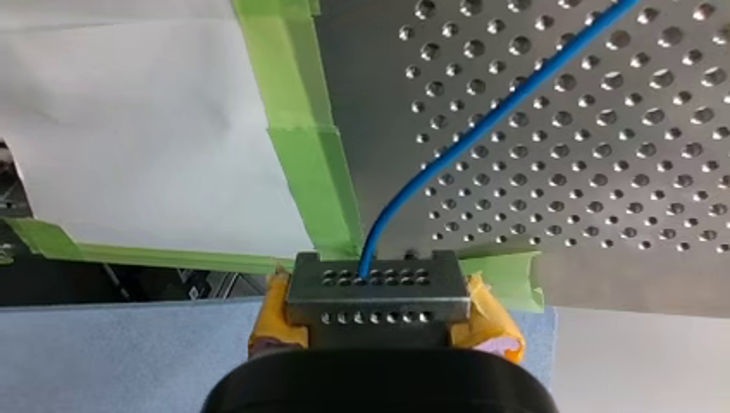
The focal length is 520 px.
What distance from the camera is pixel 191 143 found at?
335mm

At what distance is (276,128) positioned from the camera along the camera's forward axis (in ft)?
0.998

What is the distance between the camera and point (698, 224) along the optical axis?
0.933ft

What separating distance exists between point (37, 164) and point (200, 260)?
14.6cm

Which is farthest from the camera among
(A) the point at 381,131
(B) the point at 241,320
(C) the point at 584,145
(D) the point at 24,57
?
(B) the point at 241,320

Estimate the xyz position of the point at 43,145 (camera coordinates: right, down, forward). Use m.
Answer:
(-0.243, -0.057, 0.392)

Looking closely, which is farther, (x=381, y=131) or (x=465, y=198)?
(x=465, y=198)

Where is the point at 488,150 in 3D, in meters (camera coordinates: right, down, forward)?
(0.066, -0.038, 0.282)

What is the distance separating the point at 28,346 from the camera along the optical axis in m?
0.467

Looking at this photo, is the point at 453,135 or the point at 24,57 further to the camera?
the point at 24,57

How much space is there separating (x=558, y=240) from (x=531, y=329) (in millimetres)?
117

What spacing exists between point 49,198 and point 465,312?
0.430 m

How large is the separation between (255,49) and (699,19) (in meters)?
0.201

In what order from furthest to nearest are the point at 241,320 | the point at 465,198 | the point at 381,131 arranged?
the point at 241,320 → the point at 465,198 → the point at 381,131

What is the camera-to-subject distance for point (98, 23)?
29.0cm

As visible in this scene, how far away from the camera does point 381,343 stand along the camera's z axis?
0.396 ft

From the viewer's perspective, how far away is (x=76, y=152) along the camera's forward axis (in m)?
0.382

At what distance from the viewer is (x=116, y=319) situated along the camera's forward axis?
44.2 cm

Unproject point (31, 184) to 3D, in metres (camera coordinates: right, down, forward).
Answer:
(-0.277, -0.030, 0.430)

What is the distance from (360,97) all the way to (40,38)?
203 mm

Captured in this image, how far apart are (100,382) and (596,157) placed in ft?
1.518

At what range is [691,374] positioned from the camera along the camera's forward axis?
26.44 inches

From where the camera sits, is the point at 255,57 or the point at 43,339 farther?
the point at 43,339
